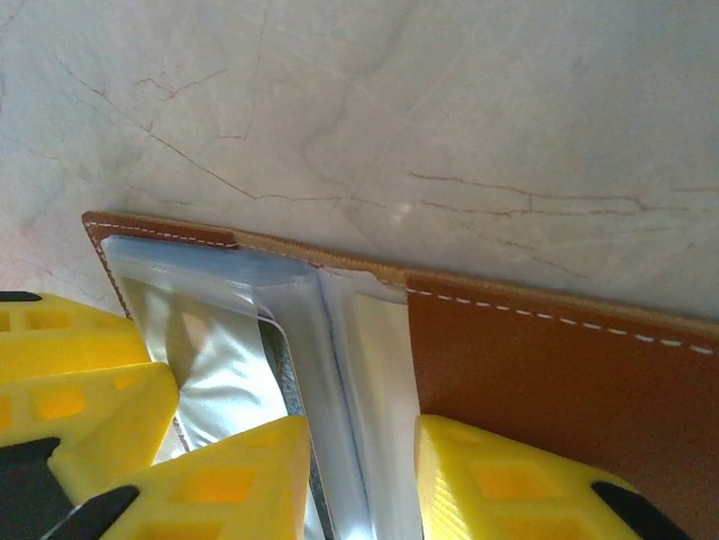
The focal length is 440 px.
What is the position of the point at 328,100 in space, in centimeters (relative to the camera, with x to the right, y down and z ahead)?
(-0.4, -2.7, 6.8)

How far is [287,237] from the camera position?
0.295 feet

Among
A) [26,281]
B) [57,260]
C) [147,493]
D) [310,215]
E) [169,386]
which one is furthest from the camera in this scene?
[26,281]

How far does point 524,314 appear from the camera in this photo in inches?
2.62

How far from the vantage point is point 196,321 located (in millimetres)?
102

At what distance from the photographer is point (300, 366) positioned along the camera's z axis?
90 millimetres

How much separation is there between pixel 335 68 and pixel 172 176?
0.053 meters

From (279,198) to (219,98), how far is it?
0.021 metres

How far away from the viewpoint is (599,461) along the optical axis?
71 mm

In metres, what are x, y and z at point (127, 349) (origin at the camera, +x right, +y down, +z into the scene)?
(-0.067, 0.023, 0.130)

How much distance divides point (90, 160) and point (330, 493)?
10.6 cm

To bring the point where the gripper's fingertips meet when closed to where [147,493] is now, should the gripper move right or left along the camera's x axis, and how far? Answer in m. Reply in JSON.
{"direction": "left", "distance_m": 0.031}

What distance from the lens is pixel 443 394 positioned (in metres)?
0.083

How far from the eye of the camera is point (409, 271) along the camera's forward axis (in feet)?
0.249

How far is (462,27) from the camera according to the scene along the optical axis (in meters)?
0.053

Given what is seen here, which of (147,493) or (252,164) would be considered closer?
(147,493)

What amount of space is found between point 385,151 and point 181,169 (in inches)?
2.05

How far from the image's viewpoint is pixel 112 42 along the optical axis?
88mm

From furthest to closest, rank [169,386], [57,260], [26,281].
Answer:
[26,281], [57,260], [169,386]

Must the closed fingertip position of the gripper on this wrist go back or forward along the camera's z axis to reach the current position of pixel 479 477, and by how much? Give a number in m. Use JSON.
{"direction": "back", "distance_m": 0.025}

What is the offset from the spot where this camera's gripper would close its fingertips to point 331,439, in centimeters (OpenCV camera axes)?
(-0.7, 0.4, 0.9)

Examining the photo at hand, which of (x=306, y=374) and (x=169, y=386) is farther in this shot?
(x=169, y=386)

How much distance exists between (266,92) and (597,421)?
75mm

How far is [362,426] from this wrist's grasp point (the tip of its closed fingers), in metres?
0.009

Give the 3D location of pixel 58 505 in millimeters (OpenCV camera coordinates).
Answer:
(-60, 47, 89)
